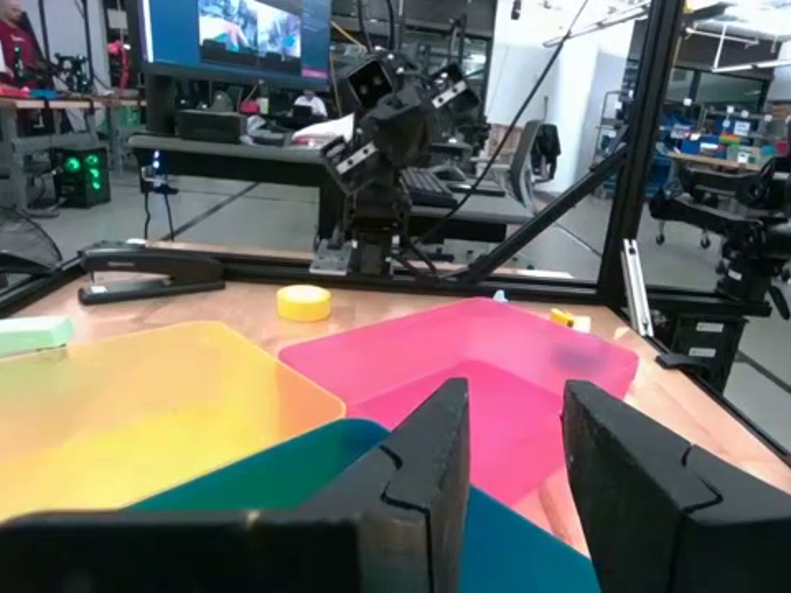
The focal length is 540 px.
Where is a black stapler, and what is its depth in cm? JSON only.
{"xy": [155, 266], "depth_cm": 69.6}
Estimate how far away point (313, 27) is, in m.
1.299
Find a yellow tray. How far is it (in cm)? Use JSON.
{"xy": [112, 396], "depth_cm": 38.7}
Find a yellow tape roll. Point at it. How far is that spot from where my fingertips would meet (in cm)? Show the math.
Where the fingertips would meet: pixel (512, 395), depth: about 11.0 cm
Yellow tape roll: pixel (305, 303), depth: about 61.7 cm
Ahead = object depth - fingertip depth = 61.7 - 11.0 = 50.7 cm
Right of the fingertips: about -19.1 cm
Down from the fingertips: about -1.7 cm
Distance = sqrt(ahead^2 + right^2 + down^2) = sqrt(50.7^2 + (-19.1)^2 + (-1.7)^2) = 54.2 cm
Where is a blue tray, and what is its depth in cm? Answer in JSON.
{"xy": [287, 478], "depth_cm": 29.1}
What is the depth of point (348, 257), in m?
0.803
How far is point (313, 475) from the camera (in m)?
0.305
